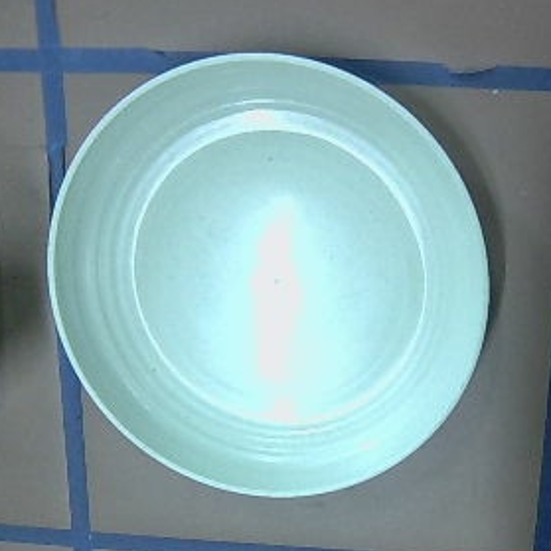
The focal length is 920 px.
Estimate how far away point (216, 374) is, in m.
0.446
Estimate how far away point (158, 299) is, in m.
0.437
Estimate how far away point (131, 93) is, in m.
0.415
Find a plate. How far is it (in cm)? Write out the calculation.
Location: (271, 269)
Endpoints: (267, 54), (267, 494)
Size in pixels = 494 - 54 = 440 px
Real size ≈ 19.9 cm
Depth = focal length · real size / size in pixels = 920 · 19.9 / 440 = 41.6 cm
